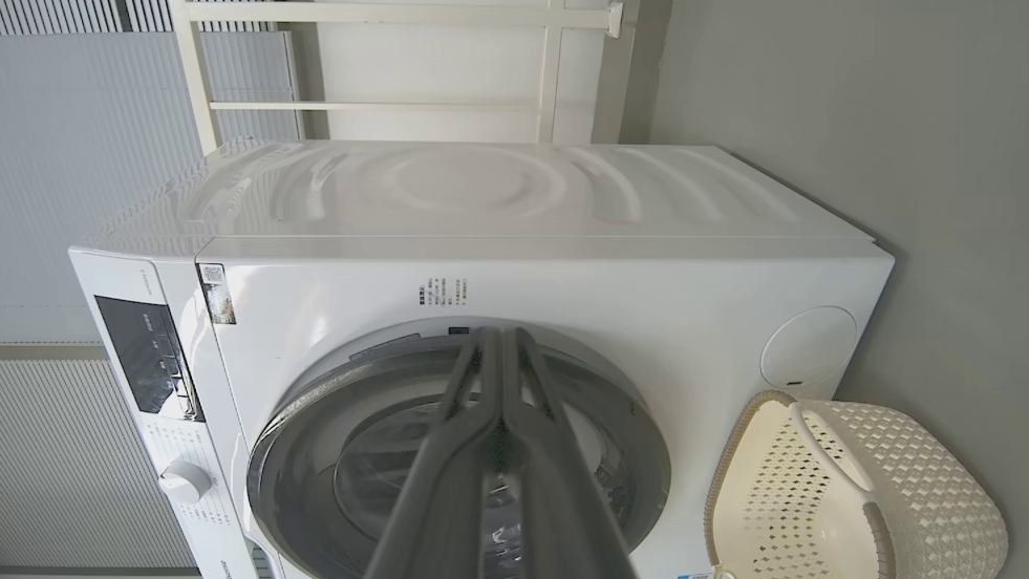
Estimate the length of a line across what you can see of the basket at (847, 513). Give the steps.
Real size ≈ 29.7 cm
Edges: (705, 513), (1000, 513)
Size in pixels = 1000 - 705 = 295 px
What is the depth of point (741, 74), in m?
0.779
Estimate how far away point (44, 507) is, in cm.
184.7
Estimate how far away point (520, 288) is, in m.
0.475
